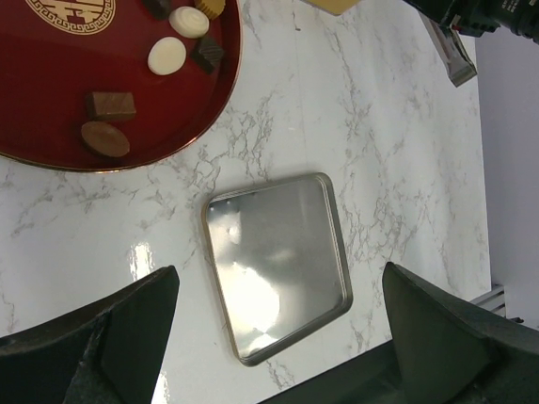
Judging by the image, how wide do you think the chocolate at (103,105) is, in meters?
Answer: It measures about 0.022 meters.
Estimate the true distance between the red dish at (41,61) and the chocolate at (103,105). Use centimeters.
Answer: That's roughly 5.3 centimeters.
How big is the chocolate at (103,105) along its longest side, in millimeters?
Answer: Roughly 36 millimeters.
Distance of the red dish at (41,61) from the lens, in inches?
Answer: The camera is 11.1 inches from the red dish at (41,61).
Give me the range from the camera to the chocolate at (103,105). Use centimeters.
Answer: I'd say 29.4 centimeters.
